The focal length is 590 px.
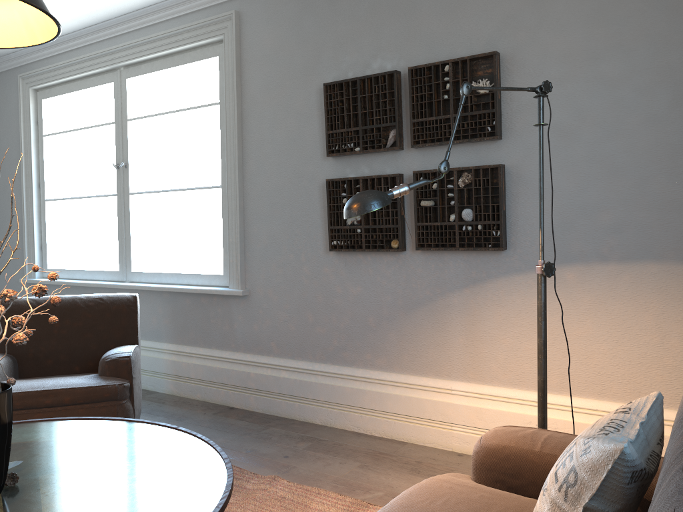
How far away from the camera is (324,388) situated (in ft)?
11.4

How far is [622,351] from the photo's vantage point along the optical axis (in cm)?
262

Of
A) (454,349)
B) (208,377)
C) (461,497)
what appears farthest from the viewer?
(208,377)

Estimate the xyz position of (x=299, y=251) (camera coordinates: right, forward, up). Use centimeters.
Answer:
(-26, 359, 0)

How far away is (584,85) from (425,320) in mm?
1373

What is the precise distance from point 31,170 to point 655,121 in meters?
4.83

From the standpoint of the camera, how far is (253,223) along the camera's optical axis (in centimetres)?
379

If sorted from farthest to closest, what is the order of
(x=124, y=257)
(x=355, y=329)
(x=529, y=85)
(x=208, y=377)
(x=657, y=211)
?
(x=124, y=257) > (x=208, y=377) > (x=355, y=329) > (x=529, y=85) > (x=657, y=211)

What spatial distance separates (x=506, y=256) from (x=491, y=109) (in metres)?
0.72

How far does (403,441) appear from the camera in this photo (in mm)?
3191

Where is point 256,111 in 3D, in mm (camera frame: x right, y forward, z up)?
(-538, 3739, 889)

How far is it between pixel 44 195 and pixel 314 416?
3.27 meters

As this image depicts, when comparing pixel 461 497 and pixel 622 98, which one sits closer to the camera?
pixel 461 497

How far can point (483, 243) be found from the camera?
2.90 meters

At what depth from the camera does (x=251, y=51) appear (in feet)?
12.3

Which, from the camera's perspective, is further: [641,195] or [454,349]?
[454,349]

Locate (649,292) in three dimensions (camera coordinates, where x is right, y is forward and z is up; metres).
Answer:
(1.33, 2.55, -0.17)

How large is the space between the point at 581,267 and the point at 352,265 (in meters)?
1.24

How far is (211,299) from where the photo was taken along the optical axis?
4020 millimetres

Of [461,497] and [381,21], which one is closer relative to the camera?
[461,497]

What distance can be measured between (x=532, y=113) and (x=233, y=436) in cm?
232

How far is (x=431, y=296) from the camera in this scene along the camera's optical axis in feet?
10.2

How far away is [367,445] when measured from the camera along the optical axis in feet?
10.3
